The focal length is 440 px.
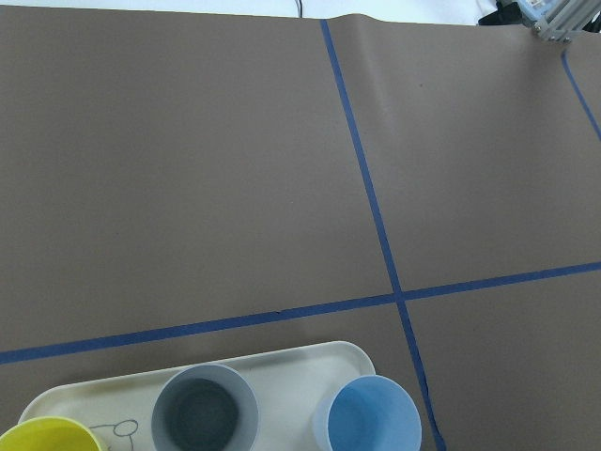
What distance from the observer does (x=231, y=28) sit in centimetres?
56.6

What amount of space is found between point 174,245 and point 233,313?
0.297 ft

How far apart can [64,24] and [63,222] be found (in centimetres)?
25.3

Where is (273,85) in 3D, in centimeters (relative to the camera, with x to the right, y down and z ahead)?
(-3.4, -17.9, 54.6)

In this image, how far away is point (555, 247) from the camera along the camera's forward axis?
21.54 inches

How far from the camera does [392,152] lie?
54.6 centimetres

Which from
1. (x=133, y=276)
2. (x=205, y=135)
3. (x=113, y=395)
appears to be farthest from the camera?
(x=205, y=135)

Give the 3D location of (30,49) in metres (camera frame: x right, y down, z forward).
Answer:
(-0.304, -0.201, 0.487)

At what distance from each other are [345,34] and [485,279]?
37.6 cm

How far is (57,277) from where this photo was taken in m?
0.401

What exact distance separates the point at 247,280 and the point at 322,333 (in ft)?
0.302

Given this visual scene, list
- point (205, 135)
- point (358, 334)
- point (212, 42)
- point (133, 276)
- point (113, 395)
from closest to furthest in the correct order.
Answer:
point (113, 395), point (133, 276), point (358, 334), point (205, 135), point (212, 42)

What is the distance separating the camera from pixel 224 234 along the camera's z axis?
455mm

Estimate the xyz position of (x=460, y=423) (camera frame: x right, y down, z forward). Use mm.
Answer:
(159, 194, 433)

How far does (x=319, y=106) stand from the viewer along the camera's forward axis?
21.61 inches

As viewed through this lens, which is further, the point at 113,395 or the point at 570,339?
the point at 570,339

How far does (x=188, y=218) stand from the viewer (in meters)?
0.452

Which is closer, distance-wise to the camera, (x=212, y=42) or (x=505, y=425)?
(x=505, y=425)

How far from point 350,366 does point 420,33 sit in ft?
1.617

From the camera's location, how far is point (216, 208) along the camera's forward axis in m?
0.464

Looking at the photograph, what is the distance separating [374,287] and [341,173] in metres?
0.141

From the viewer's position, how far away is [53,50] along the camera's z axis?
0.493 metres

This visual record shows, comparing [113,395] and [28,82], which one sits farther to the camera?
[28,82]
